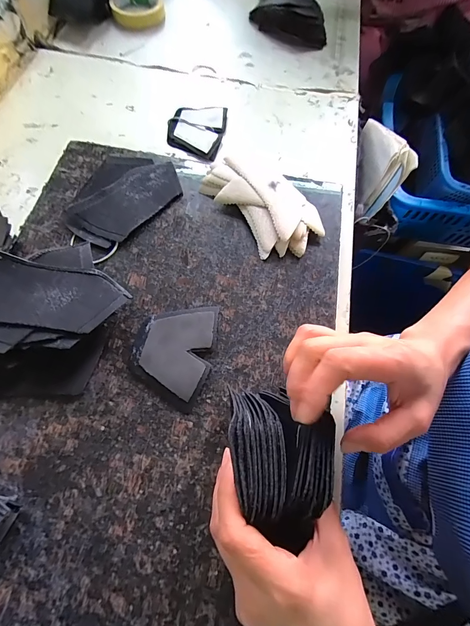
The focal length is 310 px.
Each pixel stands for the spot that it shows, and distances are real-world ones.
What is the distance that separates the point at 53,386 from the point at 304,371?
227mm

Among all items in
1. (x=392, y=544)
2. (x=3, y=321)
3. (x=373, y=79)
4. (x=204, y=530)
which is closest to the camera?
(x=204, y=530)

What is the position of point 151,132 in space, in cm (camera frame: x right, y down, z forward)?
(-12.0, -26.2, 45.9)

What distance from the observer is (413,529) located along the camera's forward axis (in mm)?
327

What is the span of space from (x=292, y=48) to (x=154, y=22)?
25.4cm

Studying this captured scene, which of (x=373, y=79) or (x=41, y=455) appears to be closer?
(x=41, y=455)

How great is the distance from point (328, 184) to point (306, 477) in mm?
344

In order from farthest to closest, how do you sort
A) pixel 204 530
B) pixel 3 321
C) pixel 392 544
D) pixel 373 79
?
pixel 373 79 > pixel 392 544 > pixel 3 321 > pixel 204 530

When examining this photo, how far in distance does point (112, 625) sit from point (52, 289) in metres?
0.270

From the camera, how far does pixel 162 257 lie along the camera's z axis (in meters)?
0.353

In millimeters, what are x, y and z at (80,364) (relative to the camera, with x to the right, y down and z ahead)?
(-143, 48, 304)

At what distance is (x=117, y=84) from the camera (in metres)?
0.493

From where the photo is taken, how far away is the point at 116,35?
1.878 feet

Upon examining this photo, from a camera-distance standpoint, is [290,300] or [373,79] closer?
[290,300]

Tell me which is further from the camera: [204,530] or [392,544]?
[392,544]

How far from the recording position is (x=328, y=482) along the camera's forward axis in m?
0.201

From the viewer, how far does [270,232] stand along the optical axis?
35.2 cm

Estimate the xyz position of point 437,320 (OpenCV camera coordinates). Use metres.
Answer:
(0.191, 0.007, 0.282)

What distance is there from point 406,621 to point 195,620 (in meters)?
0.270

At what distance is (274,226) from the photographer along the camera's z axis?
35.1 cm

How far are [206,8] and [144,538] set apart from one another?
0.833 m

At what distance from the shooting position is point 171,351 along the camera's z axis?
304mm

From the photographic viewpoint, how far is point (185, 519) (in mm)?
259
